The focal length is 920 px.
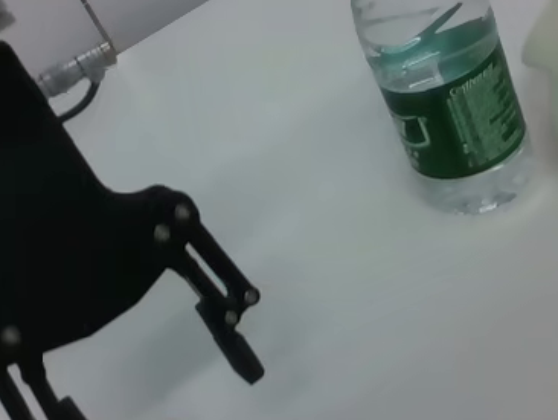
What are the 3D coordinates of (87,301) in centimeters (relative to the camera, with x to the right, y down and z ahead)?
(-6.8, 3.2, 32.6)

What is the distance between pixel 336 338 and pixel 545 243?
0.351ft

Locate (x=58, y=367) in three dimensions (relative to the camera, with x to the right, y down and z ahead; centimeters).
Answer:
(-12.2, 8.7, 50.9)

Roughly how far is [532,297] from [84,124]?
1.405ft

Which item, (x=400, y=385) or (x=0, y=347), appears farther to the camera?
(x=400, y=385)

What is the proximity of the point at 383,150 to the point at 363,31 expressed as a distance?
132 mm

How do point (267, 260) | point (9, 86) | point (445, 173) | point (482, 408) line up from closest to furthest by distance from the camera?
point (9, 86), point (482, 408), point (445, 173), point (267, 260)

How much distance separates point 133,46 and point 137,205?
1.660 feet

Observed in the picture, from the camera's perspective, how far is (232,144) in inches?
24.12

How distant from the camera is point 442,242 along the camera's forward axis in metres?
0.460

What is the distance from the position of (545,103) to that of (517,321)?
0.158m

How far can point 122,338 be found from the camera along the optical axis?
1.657 ft

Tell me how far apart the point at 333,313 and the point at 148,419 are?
0.340ft

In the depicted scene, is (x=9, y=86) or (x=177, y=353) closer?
(x=9, y=86)

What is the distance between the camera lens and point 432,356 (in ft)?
1.337

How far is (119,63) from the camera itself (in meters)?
0.790

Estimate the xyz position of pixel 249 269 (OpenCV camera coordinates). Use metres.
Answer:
(-0.016, 0.033, 0.506)

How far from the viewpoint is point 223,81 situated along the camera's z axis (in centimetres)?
68.7

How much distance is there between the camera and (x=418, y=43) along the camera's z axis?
15.95 inches

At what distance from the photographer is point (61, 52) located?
837 millimetres

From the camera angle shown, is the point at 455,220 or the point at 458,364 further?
the point at 455,220

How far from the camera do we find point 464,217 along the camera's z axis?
18.41 inches

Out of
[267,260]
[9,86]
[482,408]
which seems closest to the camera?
[9,86]
